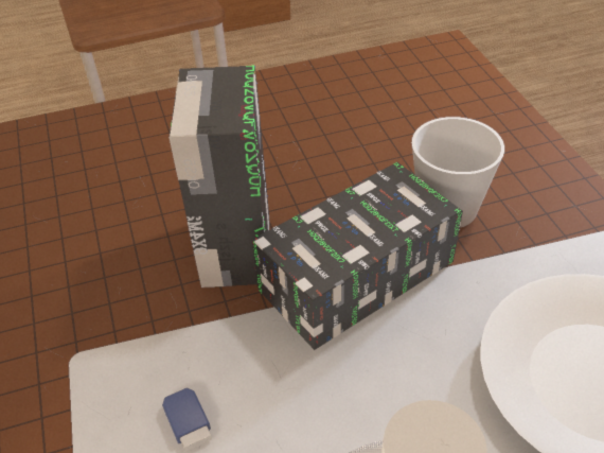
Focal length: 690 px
Between the box at (355, 253) and the point at (550, 218), which is nearer the lens?
[A] the box at (355, 253)
[B] the point at (550, 218)
[A] the box at (355, 253)
Between the plug at (187, 418) and the cup at (458, 154), which is nearer the lens?
[A] the plug
[B] the cup
[A] the plug
Between the point at (553, 47) and the point at (428, 212), which is nearer the lens?
[A] the point at (553, 47)
[B] the point at (428, 212)
[B] the point at (428, 212)
Between the point at (272, 187) and the point at (282, 290), which is nearer the lens?
[A] the point at (272, 187)
[B] the point at (282, 290)
[B] the point at (282, 290)
Range to the point at (323, 340)?
[A] 340 millimetres
[B] 1041 millimetres
[C] 595 millimetres
[D] 195 millimetres
[C] 595 millimetres
What's the z-distance of the point at (422, 331) from the camera?
[A] 1677 millimetres
[B] 1009 millimetres
[C] 365 millimetres
[D] 607 millimetres
[D] 607 millimetres
